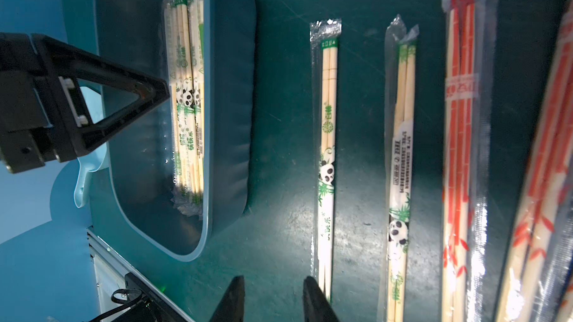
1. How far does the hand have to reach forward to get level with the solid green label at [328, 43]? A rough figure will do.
112mm
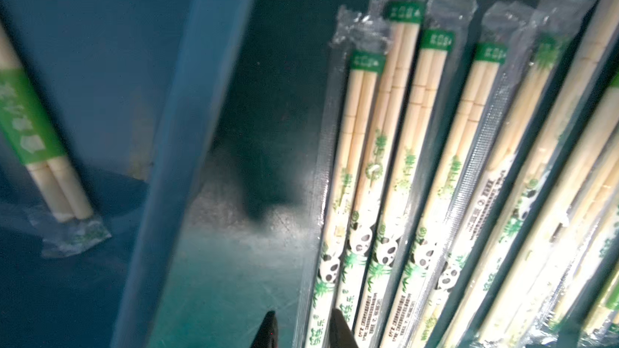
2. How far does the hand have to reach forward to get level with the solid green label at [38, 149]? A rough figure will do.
20mm
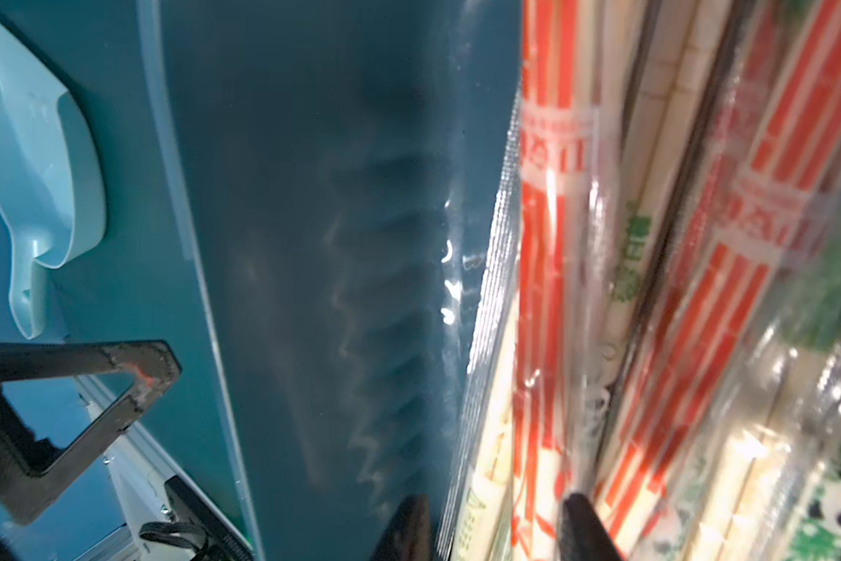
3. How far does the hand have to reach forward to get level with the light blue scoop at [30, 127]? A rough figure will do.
275mm
